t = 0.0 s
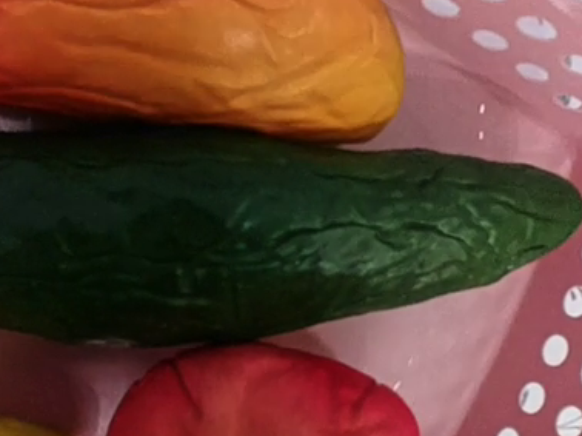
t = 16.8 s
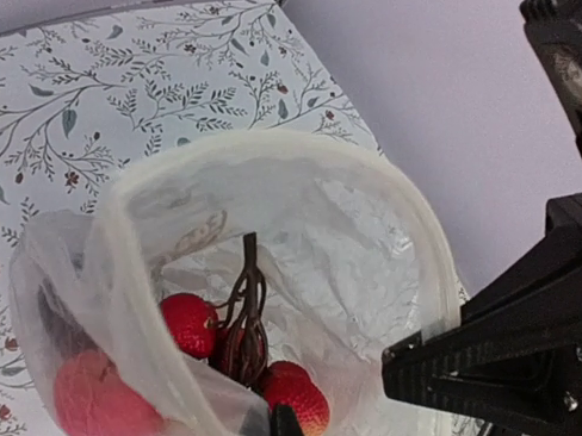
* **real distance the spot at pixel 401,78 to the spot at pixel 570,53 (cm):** 50.5
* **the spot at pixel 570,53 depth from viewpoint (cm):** 7.7
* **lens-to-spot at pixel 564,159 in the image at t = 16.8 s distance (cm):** 43.9
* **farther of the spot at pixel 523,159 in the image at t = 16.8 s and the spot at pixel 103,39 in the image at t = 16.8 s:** spot at pixel 523,159 in the image at t = 16.8 s
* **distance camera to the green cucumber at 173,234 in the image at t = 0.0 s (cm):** 7.8
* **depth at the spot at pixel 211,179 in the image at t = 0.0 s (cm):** 8.0
